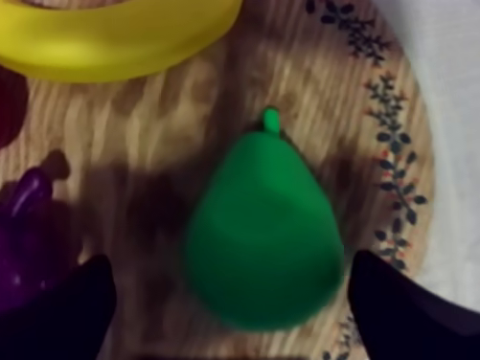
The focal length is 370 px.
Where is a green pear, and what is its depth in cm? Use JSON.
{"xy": [264, 235], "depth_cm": 12.8}
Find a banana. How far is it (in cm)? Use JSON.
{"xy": [97, 38], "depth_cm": 12.8}
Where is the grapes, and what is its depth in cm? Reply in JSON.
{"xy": [2, 248], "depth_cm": 12.3}
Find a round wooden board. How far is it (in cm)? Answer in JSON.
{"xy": [145, 124], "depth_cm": 16.6}
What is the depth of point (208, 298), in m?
0.135
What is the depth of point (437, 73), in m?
0.176
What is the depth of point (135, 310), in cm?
17.9
